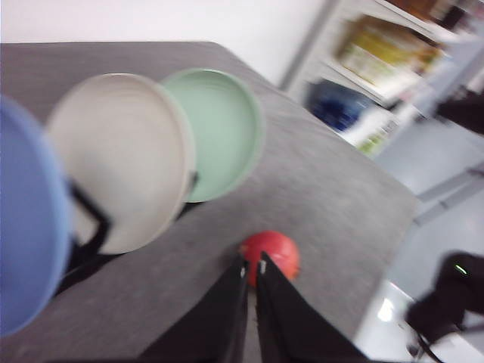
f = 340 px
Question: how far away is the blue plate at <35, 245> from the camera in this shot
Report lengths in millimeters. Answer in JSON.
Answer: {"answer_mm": 285}

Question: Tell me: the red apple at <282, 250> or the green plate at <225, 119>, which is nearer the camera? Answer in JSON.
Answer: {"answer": "red apple"}

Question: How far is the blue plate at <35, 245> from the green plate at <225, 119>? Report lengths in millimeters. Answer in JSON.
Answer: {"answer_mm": 317}

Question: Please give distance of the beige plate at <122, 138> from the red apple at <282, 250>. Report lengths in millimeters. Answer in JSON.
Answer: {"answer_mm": 250}

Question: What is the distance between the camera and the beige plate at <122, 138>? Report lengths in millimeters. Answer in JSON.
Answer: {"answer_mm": 424}

